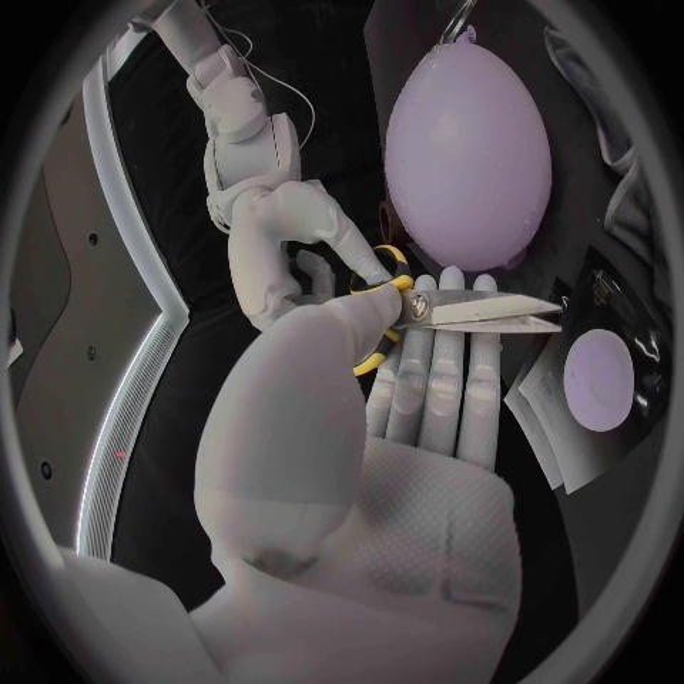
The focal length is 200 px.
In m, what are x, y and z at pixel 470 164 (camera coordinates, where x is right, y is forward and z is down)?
(0.088, 0.094, -0.098)

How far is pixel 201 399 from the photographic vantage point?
801 millimetres

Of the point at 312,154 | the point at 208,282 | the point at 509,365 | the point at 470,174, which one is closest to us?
the point at 470,174

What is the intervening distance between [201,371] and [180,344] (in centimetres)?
52.4

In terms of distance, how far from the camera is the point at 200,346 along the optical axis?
1.076 metres

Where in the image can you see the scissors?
[479,307]

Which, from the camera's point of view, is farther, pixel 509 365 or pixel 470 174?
pixel 509 365

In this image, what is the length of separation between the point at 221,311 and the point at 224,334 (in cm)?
28.9

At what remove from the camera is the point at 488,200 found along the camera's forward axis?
10.0 cm

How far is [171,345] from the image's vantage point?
3.685 ft

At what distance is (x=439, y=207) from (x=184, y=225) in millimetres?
1543

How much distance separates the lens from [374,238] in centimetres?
115.5

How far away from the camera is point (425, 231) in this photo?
5.91 inches

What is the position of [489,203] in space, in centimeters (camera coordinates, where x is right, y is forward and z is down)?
(10.5, 10.1, -8.0)

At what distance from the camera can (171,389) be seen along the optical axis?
2.942 ft

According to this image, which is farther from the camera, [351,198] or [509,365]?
[351,198]

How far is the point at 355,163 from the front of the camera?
972mm

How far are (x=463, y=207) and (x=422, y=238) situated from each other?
5.0 centimetres
